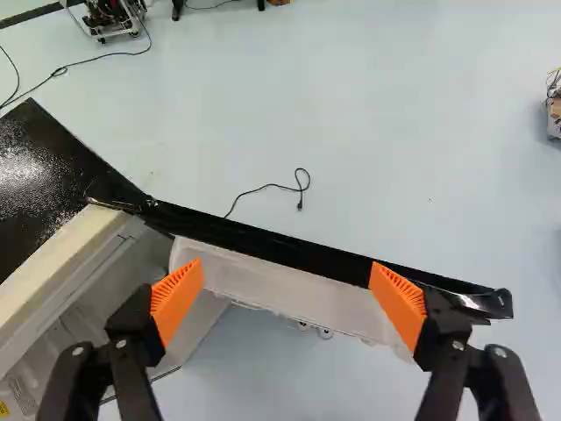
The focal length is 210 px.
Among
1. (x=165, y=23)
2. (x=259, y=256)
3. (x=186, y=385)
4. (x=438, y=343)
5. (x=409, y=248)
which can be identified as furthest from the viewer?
(x=165, y=23)

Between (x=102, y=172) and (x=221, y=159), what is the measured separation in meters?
1.093

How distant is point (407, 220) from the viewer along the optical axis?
45.39 inches

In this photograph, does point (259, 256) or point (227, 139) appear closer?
point (259, 256)

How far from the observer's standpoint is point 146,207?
28.2 cm

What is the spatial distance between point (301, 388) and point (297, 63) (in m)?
2.183

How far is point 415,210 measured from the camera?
1.173 meters

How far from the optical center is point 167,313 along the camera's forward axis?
4.96 inches

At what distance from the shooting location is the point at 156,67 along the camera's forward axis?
1763 mm

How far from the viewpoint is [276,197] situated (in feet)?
4.035

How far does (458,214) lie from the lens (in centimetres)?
115.7

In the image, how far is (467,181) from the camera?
1.233 metres

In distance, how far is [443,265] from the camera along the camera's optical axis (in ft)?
3.460

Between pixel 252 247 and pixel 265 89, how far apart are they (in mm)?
1694

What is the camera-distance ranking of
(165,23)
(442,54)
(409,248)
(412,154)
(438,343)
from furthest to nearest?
(165,23)
(442,54)
(412,154)
(409,248)
(438,343)

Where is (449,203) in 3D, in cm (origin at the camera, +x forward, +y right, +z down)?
(118.2, 90.5, -9.1)

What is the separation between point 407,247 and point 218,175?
3.775 ft

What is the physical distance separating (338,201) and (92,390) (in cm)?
118.8

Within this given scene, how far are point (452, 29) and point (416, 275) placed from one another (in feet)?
9.479

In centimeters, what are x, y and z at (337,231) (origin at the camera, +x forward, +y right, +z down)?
(114.1, 25.8, 6.1)

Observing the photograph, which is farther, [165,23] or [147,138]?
[165,23]

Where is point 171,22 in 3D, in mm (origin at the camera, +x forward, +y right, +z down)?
(2096, -1214, -2034)

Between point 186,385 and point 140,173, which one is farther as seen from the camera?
point 140,173
